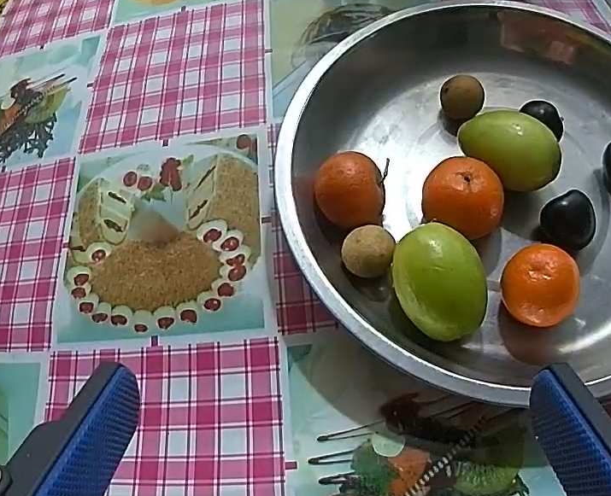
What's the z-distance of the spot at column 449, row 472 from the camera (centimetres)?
19.6
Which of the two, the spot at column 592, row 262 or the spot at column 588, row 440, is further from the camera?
spot at column 592, row 262
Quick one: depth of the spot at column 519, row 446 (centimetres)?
19.6
